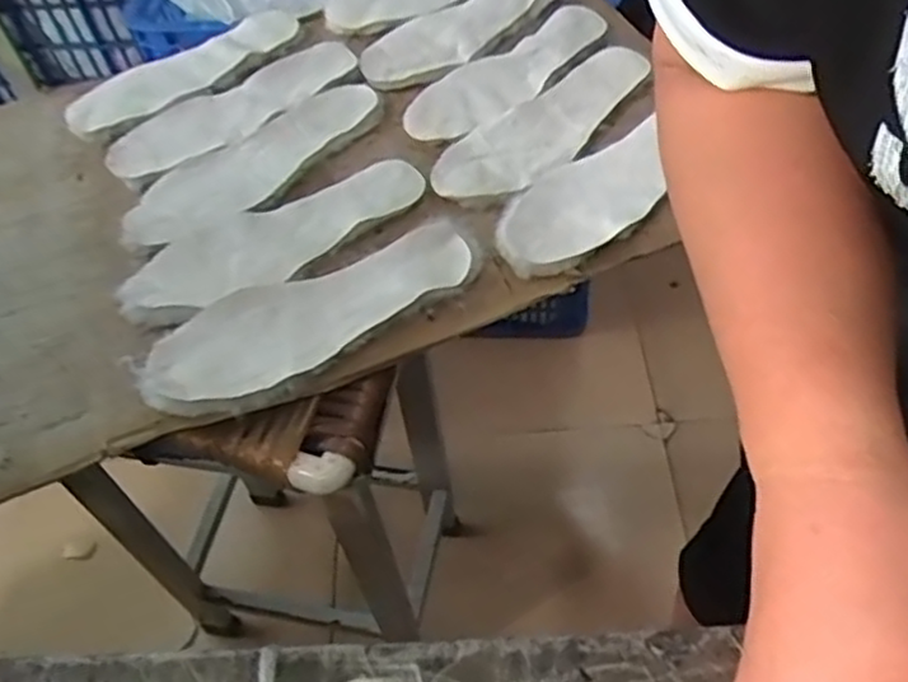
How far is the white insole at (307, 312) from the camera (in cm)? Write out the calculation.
Opposite edges: (144, 382), (472, 252)
Real size ≈ 27.2 cm
Size in pixels = √((472 - 144)² + (382 - 252)²) = 353 px
Focal length ≈ 790 px
Distance = focal length × real size / size in pixels = 790 × 27.2 / 353 = 60.9 cm
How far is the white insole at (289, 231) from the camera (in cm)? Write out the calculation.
Opposite edges: (120, 302), (425, 184)
Real size ≈ 27.6 cm
Size in pixels = √((425 - 120)² + (302 - 184)²) = 327 px
Distance = focal length × real size / size in pixels = 790 × 27.6 / 327 = 66.7 cm
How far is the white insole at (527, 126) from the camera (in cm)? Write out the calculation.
Opposite edges: (442, 197), (649, 64)
Real size ≈ 23.0 cm
Size in pixels = √((649 - 442)² + (197 - 64)²) = 246 px
Distance = focal length × real size / size in pixels = 790 × 23.0 / 246 = 73.9 cm
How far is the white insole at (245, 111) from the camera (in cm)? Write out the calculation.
Opposite edges: (106, 166), (355, 58)
Real size ≈ 26.5 cm
Size in pixels = √((355 - 106)² + (166 - 58)²) = 271 px
Distance = focal length × real size / size in pixels = 790 × 26.5 / 271 = 77.3 cm
